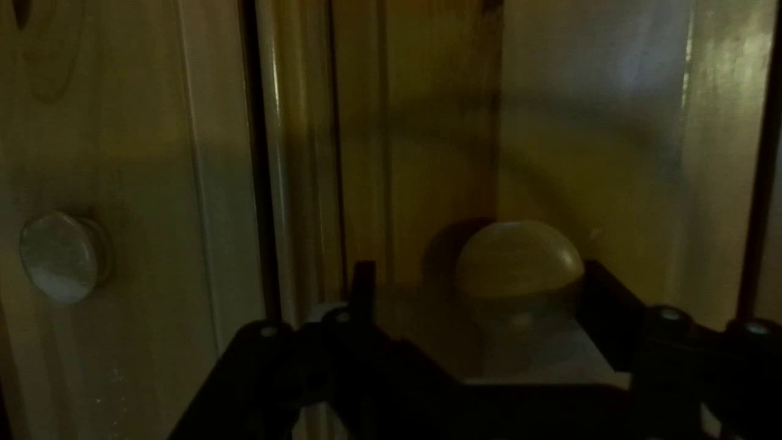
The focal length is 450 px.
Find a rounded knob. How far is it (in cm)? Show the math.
Location: (63, 240)
Edges: (46, 214), (87, 295)
Span in pixels = √((87 − 46)² + (295 − 214)²) = 91 px
Real span ≈ 4.2 cm
Depth = focal length × real span / span in pixels = 450 × 4.2 / 91 = 20.8 cm
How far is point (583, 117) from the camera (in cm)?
15.7
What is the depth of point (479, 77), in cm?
16.4
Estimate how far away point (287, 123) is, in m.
0.181
